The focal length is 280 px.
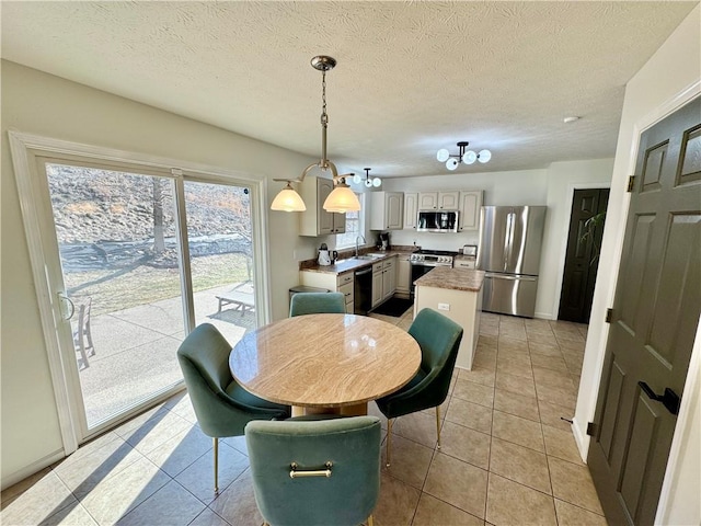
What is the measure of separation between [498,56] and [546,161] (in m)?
3.35

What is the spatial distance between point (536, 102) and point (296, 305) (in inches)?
98.1

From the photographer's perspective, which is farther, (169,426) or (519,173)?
(519,173)

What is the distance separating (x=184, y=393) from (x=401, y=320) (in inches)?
117

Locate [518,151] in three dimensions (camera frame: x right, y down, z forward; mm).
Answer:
(2096, -1386, 3455)

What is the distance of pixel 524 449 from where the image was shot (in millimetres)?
1938

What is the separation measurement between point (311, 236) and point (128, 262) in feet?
6.91

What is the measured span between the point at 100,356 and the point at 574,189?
577 centimetres

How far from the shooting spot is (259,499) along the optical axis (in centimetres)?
105

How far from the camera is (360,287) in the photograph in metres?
4.30

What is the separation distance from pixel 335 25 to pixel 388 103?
3.01 ft

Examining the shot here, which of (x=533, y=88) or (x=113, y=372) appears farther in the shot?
(x=113, y=372)

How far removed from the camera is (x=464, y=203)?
506cm

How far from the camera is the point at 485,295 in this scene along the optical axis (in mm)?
4668

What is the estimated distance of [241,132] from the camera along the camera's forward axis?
2766 mm

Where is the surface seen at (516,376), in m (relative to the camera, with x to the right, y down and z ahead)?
(1.70, 1.16, 2.84)

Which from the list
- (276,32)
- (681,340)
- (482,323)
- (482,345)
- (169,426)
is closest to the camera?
(681,340)

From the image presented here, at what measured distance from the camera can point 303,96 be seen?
1.93 metres

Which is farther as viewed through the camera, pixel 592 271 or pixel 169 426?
pixel 592 271

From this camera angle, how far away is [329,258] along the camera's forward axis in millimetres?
4238

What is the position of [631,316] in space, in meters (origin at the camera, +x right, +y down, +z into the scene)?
(1.42, 0.27, 1.40)

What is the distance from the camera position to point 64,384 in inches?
72.3

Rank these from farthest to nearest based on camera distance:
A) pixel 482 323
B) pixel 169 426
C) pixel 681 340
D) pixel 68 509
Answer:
pixel 482 323 > pixel 169 426 > pixel 68 509 > pixel 681 340
